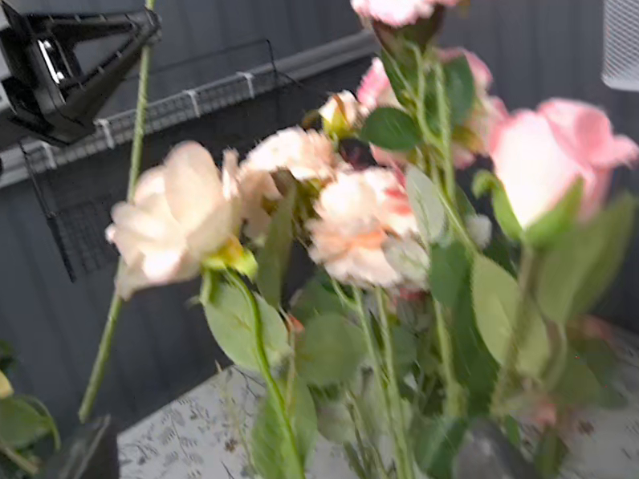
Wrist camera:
Q: At what distance from the camera does the spot at pixel (290, 322) appear? Tell me briefly.
A: 29.2 centimetres or so.
Q: Tell me the distance from the viewpoint to the spot at pixel (32, 331). Tell me briefly.
A: 72.6 centimetres, roughly.
Q: The spot at pixel (388, 241) closer than the spot at pixel (133, 472)? (yes/no)
A: yes
Q: distance from camera to the spot at pixel (467, 141)? Tell me briefly.
A: It's roughly 29.5 centimetres from the lens.
Q: So how far away from us is the spot at pixel (296, 135) in this picture? Tell me briefly.
A: The camera is 33.0 centimetres from the spot at pixel (296, 135).
Q: Checking: how far is the spot at pixel (154, 405) from my camera right now? Tell me briefly.
A: Close to 86.9 centimetres.
